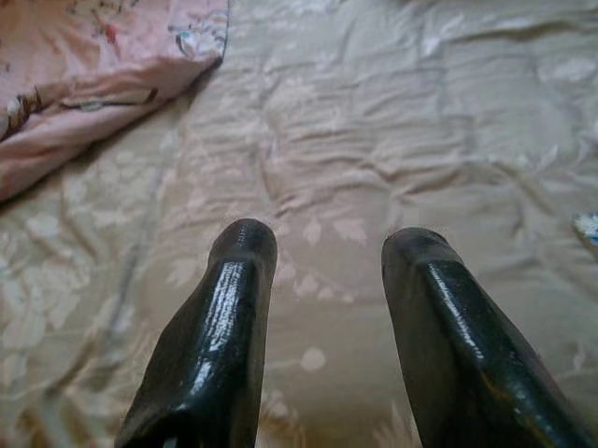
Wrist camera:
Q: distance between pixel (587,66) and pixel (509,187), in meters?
0.292
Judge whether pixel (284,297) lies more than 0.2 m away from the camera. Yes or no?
yes
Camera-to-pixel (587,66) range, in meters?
0.541
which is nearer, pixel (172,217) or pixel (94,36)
pixel (172,217)
